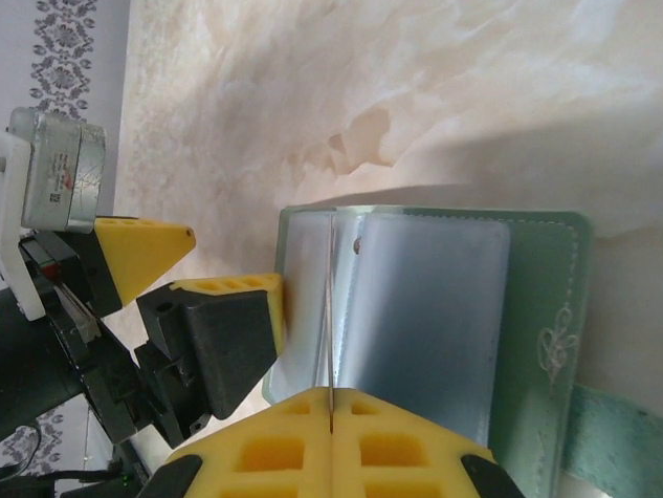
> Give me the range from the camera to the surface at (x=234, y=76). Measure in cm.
28.9 cm.
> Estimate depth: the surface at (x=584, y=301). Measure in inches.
4.1 in.
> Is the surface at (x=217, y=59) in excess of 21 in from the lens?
No.
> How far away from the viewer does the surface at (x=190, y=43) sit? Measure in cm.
36.7 cm.
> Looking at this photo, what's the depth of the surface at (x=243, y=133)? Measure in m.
0.272 m.
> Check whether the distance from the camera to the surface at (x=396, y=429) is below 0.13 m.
Yes.
